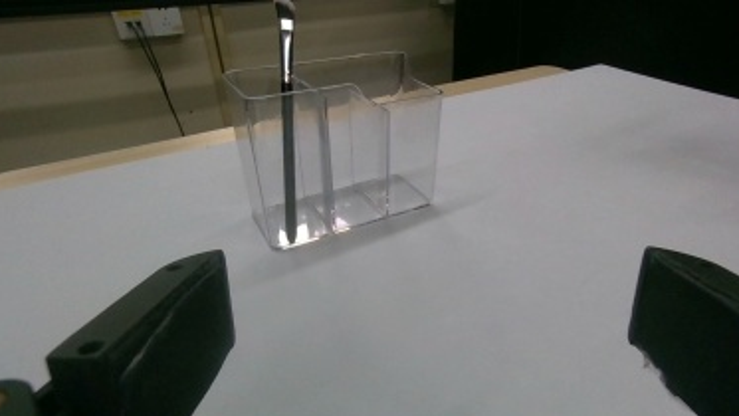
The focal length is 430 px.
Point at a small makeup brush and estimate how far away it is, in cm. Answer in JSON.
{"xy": [288, 26], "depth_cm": 27.1}
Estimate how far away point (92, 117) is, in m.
1.253
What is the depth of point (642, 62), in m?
1.126
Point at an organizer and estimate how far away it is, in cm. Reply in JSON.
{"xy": [365, 111], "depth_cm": 25.9}
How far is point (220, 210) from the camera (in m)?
0.324
